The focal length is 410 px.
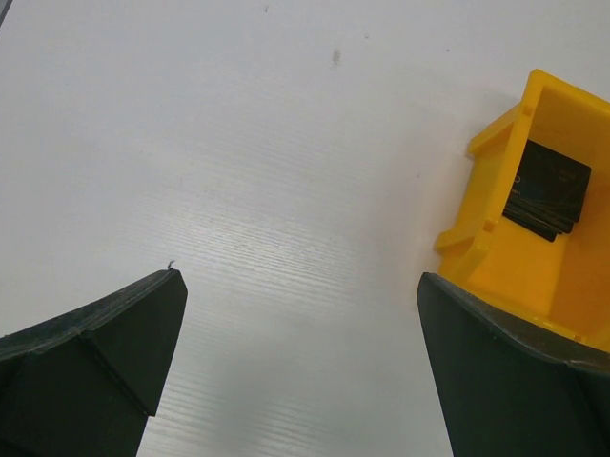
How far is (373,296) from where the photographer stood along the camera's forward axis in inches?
12.76

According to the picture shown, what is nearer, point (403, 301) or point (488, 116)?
point (403, 301)

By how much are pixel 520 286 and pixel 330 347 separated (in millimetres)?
165

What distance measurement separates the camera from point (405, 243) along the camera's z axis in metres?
0.34

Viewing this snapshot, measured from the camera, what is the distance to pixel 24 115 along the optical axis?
323mm

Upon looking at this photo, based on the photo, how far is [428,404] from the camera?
0.31 meters

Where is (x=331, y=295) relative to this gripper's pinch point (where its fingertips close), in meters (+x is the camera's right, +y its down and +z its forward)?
(0.022, 0.034, 0.171)

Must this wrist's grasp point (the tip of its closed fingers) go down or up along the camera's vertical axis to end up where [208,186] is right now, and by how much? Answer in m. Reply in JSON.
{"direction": "up", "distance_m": 0.052}

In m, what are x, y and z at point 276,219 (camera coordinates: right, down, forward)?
(-0.022, -0.007, 0.328)

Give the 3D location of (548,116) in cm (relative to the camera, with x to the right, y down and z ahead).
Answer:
(18.6, -8.5, 31.1)

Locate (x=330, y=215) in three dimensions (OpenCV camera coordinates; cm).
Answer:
(2.0, -1.0, 33.3)

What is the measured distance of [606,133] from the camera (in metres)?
0.30

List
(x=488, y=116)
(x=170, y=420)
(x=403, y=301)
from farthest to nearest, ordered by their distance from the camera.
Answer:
1. (x=488, y=116)
2. (x=403, y=301)
3. (x=170, y=420)

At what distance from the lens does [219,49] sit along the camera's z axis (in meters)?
0.35

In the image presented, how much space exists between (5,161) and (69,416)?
0.31m

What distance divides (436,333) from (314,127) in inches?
9.92

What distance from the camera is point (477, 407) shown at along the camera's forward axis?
9.3 centimetres

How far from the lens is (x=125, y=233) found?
1.030 feet

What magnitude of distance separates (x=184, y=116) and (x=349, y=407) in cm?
26.1

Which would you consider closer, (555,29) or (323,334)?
(323,334)

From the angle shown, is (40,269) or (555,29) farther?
(555,29)

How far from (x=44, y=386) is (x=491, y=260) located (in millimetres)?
328

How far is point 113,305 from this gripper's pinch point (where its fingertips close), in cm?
6.4

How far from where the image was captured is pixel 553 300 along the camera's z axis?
13.10 inches

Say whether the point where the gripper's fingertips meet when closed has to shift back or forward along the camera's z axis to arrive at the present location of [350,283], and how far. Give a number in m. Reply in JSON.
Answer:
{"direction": "forward", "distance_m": 0.175}

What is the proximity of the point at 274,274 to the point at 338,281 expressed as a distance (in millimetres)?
51

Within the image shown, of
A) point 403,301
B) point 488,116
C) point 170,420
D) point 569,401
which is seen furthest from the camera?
point 488,116
